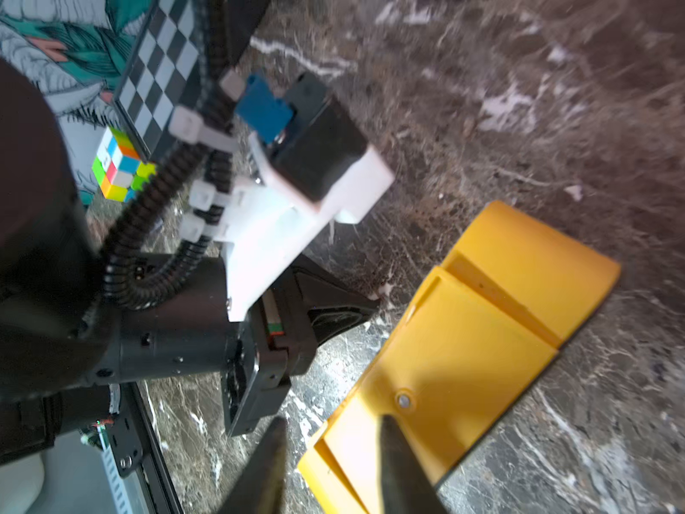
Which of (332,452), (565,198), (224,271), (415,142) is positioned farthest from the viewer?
(415,142)

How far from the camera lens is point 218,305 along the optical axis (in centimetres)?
13.0

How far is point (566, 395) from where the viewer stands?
0.16 meters

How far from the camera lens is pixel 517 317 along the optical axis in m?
0.09

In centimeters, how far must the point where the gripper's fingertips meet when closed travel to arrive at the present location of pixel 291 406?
17.1

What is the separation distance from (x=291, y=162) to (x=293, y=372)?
0.09 m

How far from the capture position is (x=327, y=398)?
23.0 cm

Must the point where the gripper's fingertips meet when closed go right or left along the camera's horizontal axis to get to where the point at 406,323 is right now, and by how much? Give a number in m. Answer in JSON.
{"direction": "right", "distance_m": 0.026}

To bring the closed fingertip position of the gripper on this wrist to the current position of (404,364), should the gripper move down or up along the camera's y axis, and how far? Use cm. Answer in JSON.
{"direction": "up", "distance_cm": 1.8}

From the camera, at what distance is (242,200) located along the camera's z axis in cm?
10.8

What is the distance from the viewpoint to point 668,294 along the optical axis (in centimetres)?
14.8

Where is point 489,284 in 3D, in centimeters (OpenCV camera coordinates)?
(4.6, 0.8, 9.3)

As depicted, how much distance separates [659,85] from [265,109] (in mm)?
197

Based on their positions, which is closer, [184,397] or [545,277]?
[545,277]

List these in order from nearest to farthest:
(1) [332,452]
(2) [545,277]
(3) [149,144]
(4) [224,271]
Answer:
(2) [545,277], (1) [332,452], (4) [224,271], (3) [149,144]

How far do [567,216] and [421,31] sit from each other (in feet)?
0.51

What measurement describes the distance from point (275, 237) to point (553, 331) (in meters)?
0.10

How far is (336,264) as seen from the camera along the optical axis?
234 millimetres

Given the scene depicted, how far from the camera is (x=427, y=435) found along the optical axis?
9.4cm

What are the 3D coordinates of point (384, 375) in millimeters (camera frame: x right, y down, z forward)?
(15, 39, 103)

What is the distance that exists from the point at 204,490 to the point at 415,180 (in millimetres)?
352

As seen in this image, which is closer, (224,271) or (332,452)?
(332,452)

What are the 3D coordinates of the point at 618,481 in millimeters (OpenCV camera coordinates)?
(141, 107, 151)

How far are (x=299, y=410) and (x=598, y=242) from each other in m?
0.23

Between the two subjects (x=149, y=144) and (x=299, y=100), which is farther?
(x=149, y=144)

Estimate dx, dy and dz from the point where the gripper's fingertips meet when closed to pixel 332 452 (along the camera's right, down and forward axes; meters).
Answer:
(0.000, 0.018, 0.017)

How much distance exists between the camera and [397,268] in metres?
0.21
